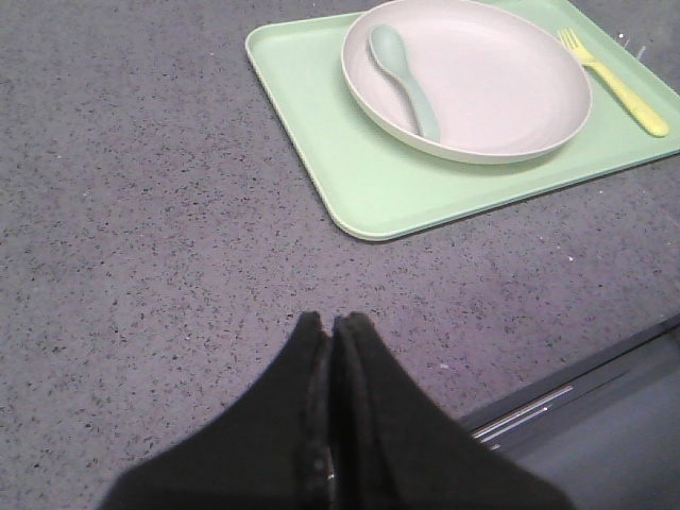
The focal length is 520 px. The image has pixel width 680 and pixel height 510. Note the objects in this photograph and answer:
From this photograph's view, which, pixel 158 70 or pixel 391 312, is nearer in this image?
pixel 391 312

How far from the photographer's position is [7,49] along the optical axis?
46.7cm

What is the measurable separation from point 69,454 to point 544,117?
1.454 ft

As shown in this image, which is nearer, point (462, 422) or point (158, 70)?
point (462, 422)

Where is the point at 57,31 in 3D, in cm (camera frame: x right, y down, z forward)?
(-26.4, -18.6, 49.0)

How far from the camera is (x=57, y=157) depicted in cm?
39.7

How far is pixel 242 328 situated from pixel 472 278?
0.162m

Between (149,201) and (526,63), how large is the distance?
0.380 m

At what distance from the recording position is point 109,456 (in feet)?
0.910

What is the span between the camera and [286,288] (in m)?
0.349

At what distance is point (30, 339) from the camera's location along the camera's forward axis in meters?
0.310

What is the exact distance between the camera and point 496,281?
0.370 m

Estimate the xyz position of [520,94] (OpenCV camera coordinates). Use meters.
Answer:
(0.170, -0.130, 0.496)

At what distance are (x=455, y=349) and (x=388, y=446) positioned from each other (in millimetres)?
279

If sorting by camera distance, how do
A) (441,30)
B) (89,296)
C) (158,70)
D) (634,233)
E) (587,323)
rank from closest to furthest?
(89,296)
(587,323)
(634,233)
(158,70)
(441,30)

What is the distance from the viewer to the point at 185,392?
301 millimetres

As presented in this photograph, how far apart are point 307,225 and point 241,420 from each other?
310 mm

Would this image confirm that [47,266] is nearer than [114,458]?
No

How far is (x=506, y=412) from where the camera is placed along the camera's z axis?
1.083 ft

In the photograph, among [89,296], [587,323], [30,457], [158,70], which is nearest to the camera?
[30,457]

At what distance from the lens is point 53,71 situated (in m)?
0.455

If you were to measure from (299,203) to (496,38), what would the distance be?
11.60 inches

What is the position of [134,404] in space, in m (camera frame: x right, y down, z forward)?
(-0.116, 0.097, 0.294)
